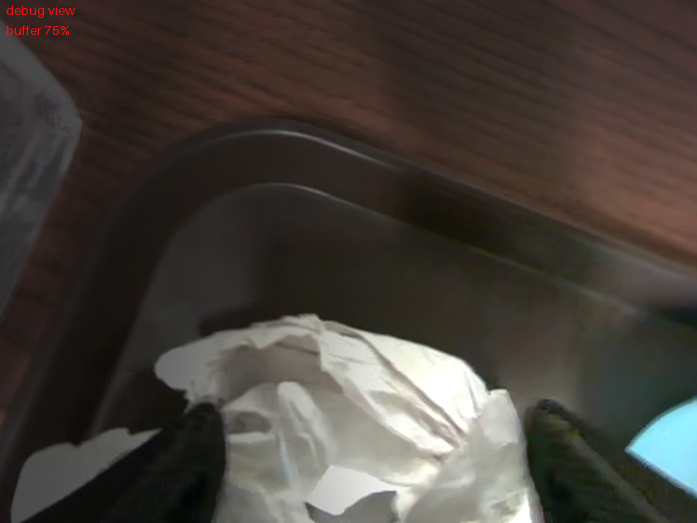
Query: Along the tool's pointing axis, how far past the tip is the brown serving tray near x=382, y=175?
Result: 6.3 cm
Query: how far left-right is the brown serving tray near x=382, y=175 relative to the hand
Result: Right 0.4 cm
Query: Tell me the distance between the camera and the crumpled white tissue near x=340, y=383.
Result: 11.3 cm
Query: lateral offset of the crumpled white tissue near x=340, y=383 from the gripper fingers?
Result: Left 0.6 cm
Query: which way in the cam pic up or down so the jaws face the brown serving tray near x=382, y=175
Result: Up
